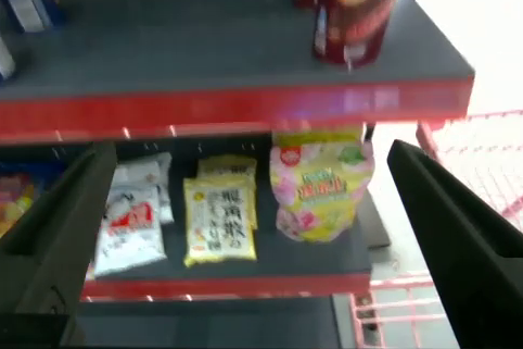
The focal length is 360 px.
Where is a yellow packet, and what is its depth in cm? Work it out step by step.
Position in the image: (220, 206)
Endpoints: (218, 176), (220, 261)
Span in pixels = √((220 − 218)² + (261 − 176)²) = 85 px
Real span ≈ 17.7 cm
Distance = focal length × real span ÷ span in pixels = 360 × 17.7 ÷ 85 = 75.0 cm
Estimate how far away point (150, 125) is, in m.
0.350
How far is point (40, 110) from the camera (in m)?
0.349
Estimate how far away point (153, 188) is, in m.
0.733
